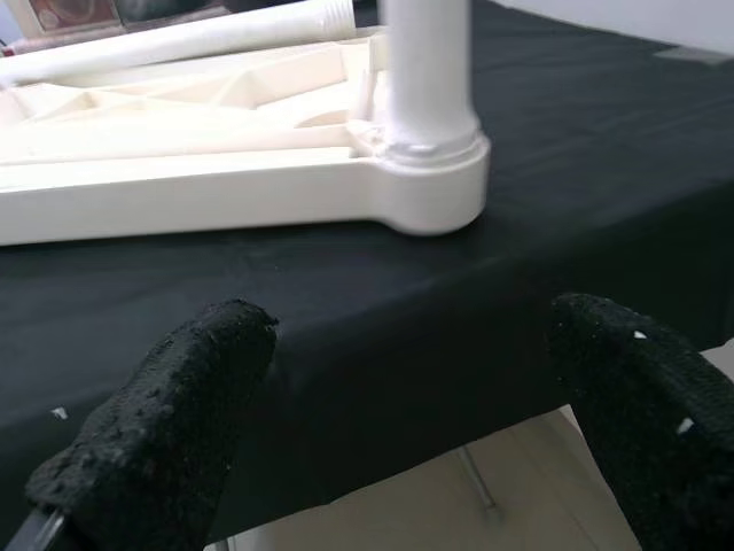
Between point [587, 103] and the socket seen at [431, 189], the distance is 219 mm.
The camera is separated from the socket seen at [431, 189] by 224 mm.
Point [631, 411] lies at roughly 73 mm from the camera.
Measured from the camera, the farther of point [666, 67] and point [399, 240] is point [666, 67].
